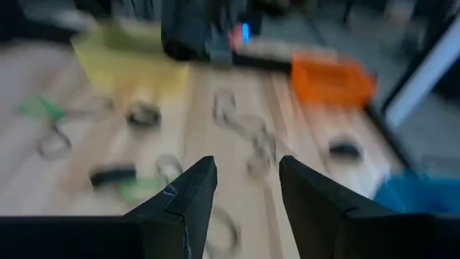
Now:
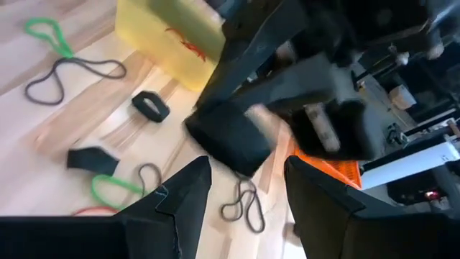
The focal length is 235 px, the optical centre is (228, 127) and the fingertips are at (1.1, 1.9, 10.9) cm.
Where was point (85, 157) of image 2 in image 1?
[106, 177]
